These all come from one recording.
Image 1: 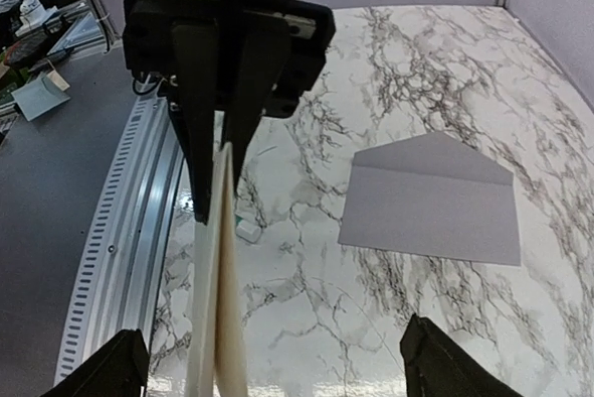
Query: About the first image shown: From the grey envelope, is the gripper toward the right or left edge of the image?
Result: left
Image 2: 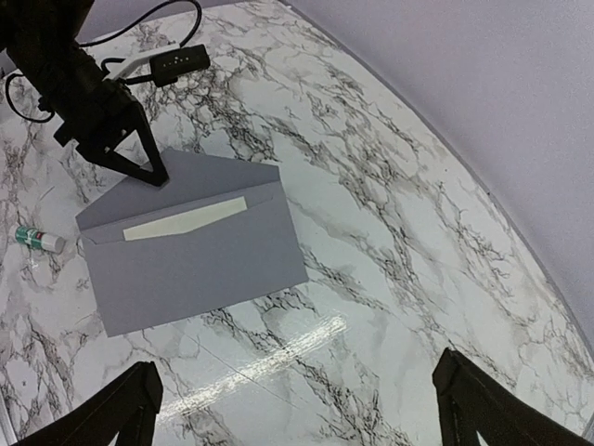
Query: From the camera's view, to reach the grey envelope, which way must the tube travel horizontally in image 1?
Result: right
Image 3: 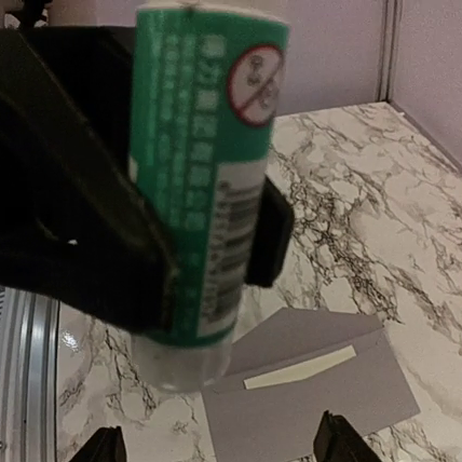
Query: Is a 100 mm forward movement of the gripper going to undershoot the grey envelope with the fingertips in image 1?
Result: yes
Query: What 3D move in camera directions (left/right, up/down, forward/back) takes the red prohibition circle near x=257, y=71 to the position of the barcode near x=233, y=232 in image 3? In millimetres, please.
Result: left: 2 mm, then down: 18 mm, then forward: 10 mm
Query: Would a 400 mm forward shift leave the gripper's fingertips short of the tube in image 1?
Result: no
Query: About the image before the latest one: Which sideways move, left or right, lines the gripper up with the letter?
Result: left
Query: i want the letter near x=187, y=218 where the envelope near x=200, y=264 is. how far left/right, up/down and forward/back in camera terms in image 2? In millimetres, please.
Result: right: 14 mm, then down: 46 mm, then back: 1 mm
